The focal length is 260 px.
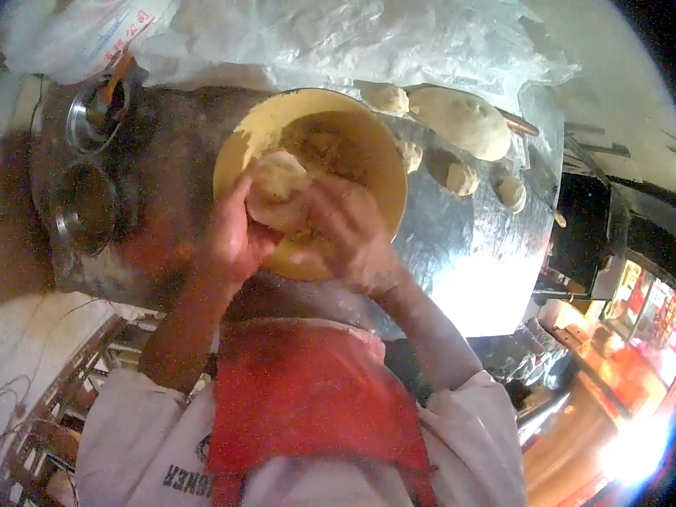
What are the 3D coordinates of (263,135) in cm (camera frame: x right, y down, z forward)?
(-11.0, -18.1, 35.6)

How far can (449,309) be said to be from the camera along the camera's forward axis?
583 millimetres

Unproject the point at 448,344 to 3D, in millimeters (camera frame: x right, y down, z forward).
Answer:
(152, 121, 315)

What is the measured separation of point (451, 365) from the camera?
0.31 m

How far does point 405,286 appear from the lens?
1.011ft

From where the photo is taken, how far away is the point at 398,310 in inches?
12.18

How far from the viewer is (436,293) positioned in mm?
559

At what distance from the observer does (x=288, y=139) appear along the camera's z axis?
0.38 metres

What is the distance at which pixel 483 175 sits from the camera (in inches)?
19.65

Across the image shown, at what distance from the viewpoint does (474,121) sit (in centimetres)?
38.8

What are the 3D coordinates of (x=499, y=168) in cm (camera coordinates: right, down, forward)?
(38.5, -19.7, 49.9)

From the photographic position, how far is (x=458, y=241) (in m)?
0.53
